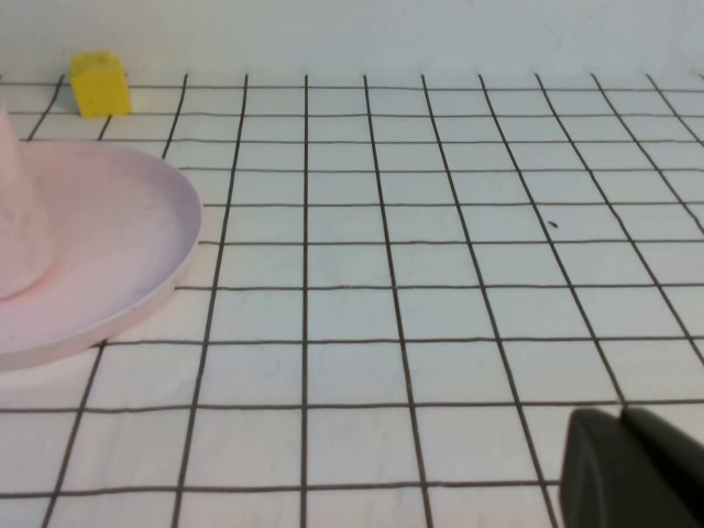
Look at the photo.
If you stretched a string from the yellow block @ x=97, y=84 straight to the gridded table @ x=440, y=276, how long would it be?
30.7 cm

What width must the gripper clear to close on the yellow block?
4.0 cm

Which of the gridded table or the yellow block is the shorter distance from the camera?
the gridded table

